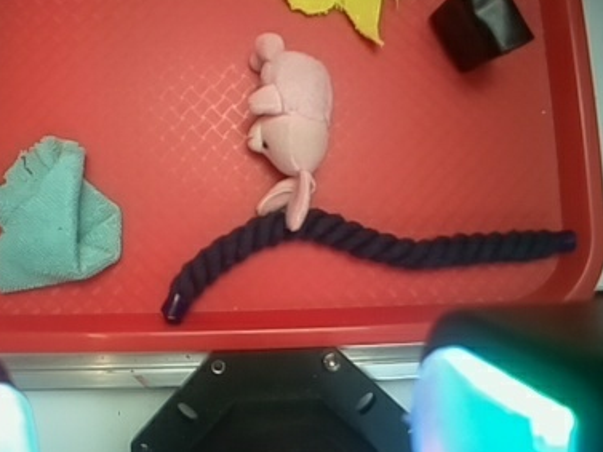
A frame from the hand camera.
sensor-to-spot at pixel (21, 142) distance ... 28 centimeters
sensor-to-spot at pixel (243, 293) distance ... 30 centimeters
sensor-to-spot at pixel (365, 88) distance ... 31 centimeters
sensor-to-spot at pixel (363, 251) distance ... 30 centimeters
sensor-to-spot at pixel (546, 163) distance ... 33 centimeters
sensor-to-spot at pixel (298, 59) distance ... 27 centimeters
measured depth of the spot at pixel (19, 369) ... 28 centimeters
